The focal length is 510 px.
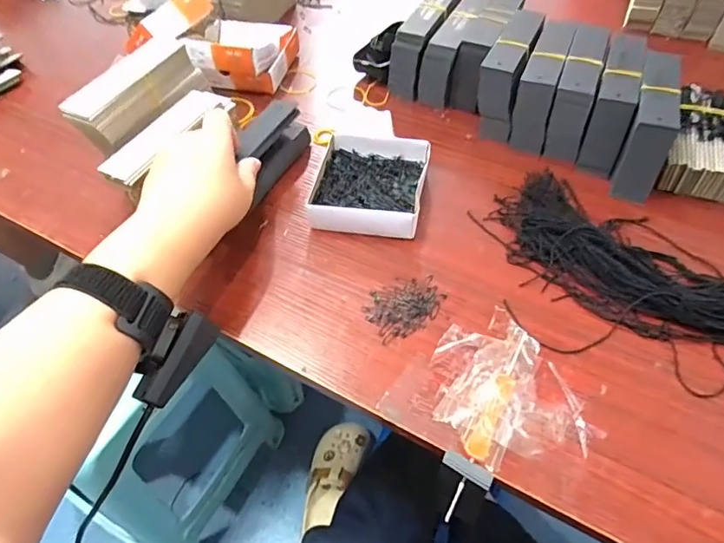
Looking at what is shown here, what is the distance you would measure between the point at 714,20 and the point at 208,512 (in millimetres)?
1059

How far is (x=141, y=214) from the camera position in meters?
0.36

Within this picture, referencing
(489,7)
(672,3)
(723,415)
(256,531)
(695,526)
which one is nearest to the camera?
(695,526)

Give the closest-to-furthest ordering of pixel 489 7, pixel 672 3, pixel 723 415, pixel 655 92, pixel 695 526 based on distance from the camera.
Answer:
pixel 695 526 < pixel 723 415 < pixel 655 92 < pixel 489 7 < pixel 672 3

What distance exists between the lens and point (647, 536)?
0.997ft

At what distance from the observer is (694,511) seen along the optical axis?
12.12 inches

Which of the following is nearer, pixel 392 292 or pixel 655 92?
pixel 392 292

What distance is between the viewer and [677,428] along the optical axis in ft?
1.11

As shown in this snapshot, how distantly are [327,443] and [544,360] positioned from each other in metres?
0.76

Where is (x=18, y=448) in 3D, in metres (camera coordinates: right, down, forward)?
(-0.173, 0.089, 0.252)

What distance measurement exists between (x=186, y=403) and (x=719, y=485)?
997 mm

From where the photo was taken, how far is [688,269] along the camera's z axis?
42.6 centimetres

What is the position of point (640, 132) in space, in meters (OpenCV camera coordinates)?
(0.238, -0.119, 0.439)

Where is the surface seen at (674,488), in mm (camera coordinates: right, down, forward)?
(192, 134, 316)

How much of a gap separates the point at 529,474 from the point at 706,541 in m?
0.10

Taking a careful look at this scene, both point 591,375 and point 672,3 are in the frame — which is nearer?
point 591,375

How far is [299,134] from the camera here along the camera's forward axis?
0.53 m

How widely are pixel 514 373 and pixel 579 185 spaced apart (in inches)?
8.87

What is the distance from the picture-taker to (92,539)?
937 millimetres

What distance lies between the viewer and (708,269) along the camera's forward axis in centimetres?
42.4

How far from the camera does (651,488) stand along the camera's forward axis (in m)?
0.32

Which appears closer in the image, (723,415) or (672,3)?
(723,415)

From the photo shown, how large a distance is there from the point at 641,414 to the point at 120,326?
0.34 meters
